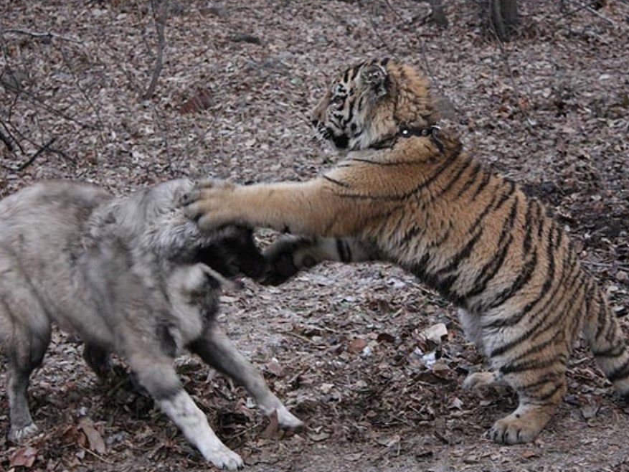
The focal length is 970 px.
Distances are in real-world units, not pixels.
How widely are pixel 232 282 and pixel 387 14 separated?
381 inches

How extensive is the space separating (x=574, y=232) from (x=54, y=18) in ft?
26.5

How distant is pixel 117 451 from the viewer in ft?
17.6

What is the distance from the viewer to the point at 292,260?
219 inches

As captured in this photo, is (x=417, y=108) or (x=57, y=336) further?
(x=57, y=336)

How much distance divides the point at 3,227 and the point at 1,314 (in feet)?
1.59

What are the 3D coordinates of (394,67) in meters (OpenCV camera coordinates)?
(0.47, -0.99, 5.71)

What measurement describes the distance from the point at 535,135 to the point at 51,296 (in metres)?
6.42

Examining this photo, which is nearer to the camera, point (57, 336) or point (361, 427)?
point (361, 427)

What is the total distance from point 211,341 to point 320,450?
2.84 ft

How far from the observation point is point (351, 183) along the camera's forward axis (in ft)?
17.4

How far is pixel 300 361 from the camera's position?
643 centimetres

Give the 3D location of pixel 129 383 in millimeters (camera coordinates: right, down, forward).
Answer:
(-1101, 877, 5825)

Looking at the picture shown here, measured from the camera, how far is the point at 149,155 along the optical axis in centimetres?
1015

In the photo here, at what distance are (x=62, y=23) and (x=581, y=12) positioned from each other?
7370 millimetres

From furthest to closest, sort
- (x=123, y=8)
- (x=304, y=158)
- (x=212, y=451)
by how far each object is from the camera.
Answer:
1. (x=123, y=8)
2. (x=304, y=158)
3. (x=212, y=451)

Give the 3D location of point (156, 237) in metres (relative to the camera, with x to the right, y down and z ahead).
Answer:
(-0.83, 0.01, 5.15)

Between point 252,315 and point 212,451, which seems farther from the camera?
point 252,315

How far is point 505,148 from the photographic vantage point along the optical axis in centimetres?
1017

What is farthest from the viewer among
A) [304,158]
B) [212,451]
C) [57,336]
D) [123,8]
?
[123,8]

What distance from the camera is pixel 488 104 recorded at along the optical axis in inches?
440

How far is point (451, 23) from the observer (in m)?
13.7

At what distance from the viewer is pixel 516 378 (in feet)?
17.6
